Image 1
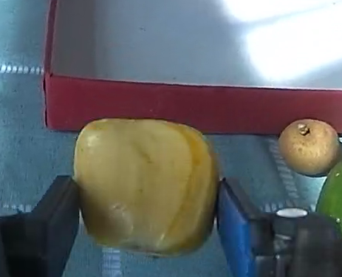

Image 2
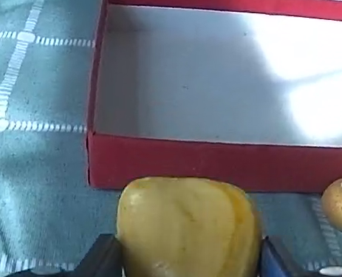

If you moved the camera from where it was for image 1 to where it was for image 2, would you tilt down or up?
up
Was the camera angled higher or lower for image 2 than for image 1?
higher
